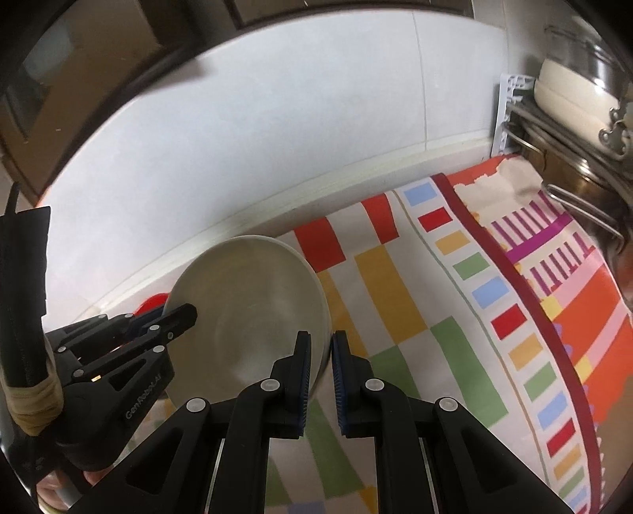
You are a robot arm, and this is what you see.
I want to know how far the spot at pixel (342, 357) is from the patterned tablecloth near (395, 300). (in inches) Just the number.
5.5
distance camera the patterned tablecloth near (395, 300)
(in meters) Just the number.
0.219
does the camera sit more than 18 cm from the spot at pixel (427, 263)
Yes.
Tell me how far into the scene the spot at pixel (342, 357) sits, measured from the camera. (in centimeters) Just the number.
9.3
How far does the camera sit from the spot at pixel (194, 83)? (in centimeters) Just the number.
13.9
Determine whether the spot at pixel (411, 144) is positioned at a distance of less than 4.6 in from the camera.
No.
